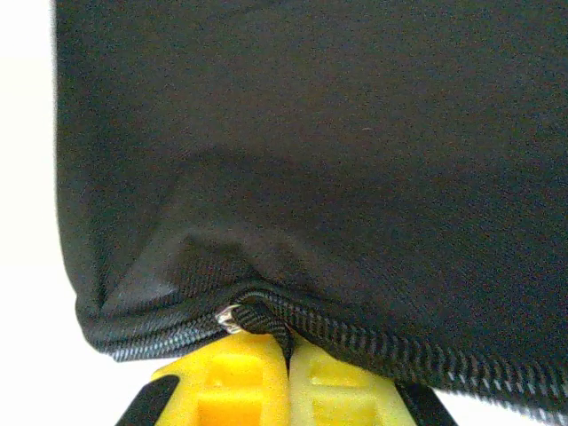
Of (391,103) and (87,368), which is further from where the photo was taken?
(87,368)

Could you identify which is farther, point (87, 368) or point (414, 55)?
point (87, 368)

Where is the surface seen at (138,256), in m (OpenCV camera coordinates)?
(-0.056, 0.017, 0.136)

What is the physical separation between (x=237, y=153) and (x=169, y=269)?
55 millimetres

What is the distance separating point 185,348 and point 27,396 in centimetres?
19.0

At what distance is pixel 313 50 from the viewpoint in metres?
0.150

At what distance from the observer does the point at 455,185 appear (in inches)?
4.97

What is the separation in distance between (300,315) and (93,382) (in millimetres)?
188

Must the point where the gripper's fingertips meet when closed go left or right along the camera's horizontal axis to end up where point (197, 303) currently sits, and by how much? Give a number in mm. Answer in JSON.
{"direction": "left", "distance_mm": 27}

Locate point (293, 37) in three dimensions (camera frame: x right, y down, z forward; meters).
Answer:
(0.005, -0.077, 0.153)

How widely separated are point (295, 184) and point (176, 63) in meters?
0.086

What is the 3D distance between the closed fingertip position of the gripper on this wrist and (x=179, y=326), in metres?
0.034

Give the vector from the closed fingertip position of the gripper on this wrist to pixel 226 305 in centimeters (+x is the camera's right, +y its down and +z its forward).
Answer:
(-1.7, -0.8, 0.3)

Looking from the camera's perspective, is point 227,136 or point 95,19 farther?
point 95,19

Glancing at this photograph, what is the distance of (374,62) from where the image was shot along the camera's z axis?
0.472 feet

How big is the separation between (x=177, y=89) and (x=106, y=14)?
63mm

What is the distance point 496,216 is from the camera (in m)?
0.120

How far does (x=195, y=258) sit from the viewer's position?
0.393 ft

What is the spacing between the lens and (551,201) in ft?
0.383

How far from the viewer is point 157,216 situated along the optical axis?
14.1 cm

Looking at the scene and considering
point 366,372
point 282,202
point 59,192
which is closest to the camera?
point 366,372

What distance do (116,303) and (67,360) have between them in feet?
0.421

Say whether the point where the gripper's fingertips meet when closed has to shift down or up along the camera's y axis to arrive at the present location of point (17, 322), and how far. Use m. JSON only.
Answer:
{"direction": "down", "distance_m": 0.037}

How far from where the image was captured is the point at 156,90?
16.3 centimetres

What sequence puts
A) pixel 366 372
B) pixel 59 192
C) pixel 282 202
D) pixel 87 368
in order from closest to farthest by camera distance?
1. pixel 366 372
2. pixel 282 202
3. pixel 59 192
4. pixel 87 368

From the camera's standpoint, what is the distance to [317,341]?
7.8 cm

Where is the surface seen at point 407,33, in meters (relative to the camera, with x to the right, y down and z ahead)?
(0.051, -0.074, 0.142)
